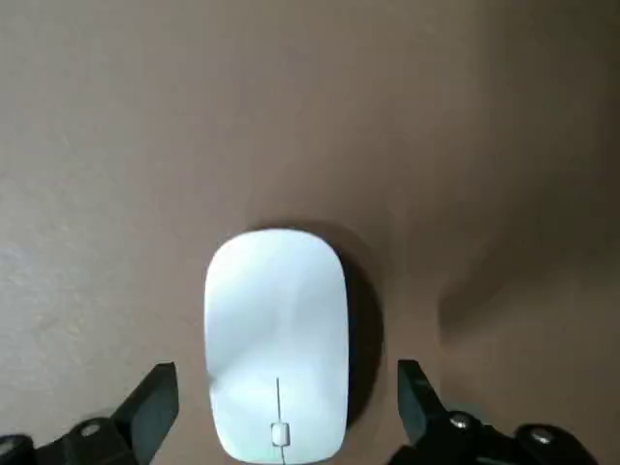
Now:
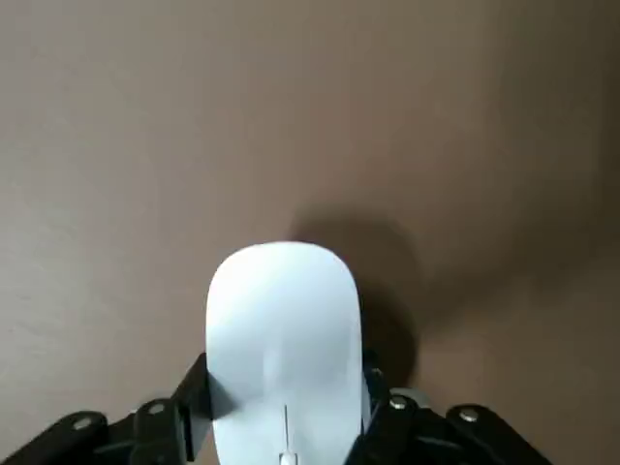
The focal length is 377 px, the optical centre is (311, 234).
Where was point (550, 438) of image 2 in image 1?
[512, 350]
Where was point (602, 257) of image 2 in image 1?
[557, 144]
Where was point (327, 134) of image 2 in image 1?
[229, 24]
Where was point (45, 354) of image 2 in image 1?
out of view
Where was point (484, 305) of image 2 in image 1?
[429, 210]
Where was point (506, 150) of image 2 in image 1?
[438, 26]
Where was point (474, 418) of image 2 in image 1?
on the gripper
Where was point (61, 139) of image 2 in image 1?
out of view
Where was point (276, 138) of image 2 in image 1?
[171, 34]
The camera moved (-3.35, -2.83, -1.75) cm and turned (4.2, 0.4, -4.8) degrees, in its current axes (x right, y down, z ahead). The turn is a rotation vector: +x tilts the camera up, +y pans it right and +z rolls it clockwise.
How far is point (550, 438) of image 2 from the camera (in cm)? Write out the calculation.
Match in image 1: (512, 350)
Lens distortion: small
Corrected for the turn = (512, 350) rotated by (-4.2, -0.4, 4.8) degrees = (502, 397)
Parallax in x = 502 - 550 = -48 px
Pixels from centre = 502 - 311 = 191 px
Depth = (focal length * move right - pixels from centre * move ahead) / parallax = (377 * (-3.35) - 191 * (-1.75)) / (-48) = (-1262.95 - (-334.25)) / (-48) = -928.7 / (-48) = 19.3 cm
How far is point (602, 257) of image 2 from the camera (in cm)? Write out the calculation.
Match in image 1: (557, 144)
Lens distortion: small
Corrected for the turn = (557, 144) rotated by (-4.2, -0.4, 4.8) degrees = (556, 193)
Parallax in y = 193 - 257 = -64 px
Pixels from centre = 193 - 234 = -41 px
Depth = (focal length * move down - pixels from centre * move ahead) / parallax = (377 * (-2.83) - (-41) * (-1.75)) / (-64) = (-1066.91 - 71.75) / (-64) = -1138.66 / (-64) = 17.8 cm
